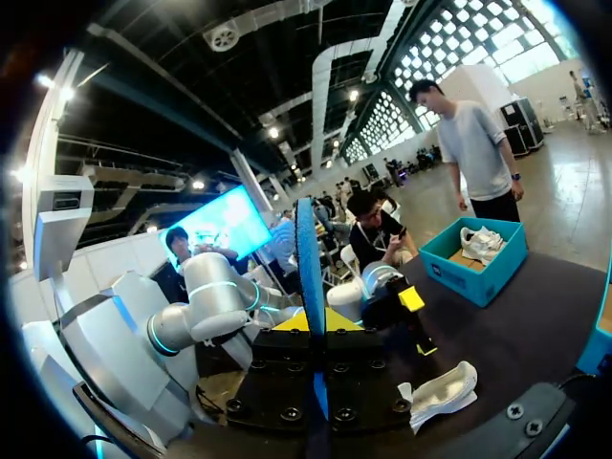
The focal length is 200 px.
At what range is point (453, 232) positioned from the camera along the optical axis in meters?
0.779

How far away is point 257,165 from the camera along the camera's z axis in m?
6.958

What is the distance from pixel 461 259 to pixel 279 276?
10.989 feet

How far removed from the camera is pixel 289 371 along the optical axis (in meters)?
0.066

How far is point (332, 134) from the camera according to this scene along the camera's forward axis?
741.5 cm

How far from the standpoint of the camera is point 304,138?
733.9 cm

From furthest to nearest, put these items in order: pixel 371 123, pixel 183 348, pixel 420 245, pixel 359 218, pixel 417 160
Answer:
pixel 371 123 → pixel 417 160 → pixel 420 245 → pixel 359 218 → pixel 183 348

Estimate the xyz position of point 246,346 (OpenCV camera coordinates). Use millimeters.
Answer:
(-586, 893, 1357)

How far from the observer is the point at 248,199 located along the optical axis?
74.02 inches

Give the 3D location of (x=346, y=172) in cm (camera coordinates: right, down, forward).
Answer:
(102.1, -235.7, 729.8)

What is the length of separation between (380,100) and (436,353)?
28.222 feet

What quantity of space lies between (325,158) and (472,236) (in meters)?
7.592

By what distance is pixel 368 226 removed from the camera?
1.490 meters

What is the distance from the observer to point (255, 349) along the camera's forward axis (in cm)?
7.3

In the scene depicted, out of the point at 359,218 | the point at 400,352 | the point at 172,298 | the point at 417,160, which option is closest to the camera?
the point at 400,352

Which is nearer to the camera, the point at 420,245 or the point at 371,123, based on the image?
the point at 420,245

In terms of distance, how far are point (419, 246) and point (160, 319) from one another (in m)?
3.057

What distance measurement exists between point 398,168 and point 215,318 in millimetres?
7878

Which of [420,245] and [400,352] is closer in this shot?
[400,352]

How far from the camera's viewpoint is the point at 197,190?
5607 mm

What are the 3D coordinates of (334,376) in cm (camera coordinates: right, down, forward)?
(0.6, 5.4, 6.4)

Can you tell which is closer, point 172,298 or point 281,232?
point 172,298

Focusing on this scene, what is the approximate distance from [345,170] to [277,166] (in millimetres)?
2642
